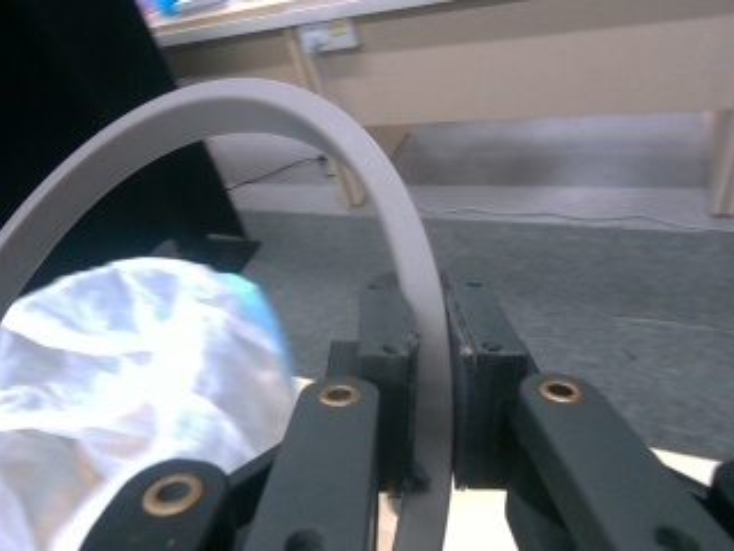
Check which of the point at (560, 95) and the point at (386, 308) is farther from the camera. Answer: point at (560, 95)
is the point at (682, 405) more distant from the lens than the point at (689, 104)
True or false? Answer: false
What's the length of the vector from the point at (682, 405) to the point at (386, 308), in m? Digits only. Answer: 1.2
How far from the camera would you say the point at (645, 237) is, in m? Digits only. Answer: 1.4
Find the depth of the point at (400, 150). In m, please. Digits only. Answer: 2.1
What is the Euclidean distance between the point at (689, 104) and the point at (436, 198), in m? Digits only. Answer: 0.8
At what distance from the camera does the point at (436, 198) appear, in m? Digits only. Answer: 1.8
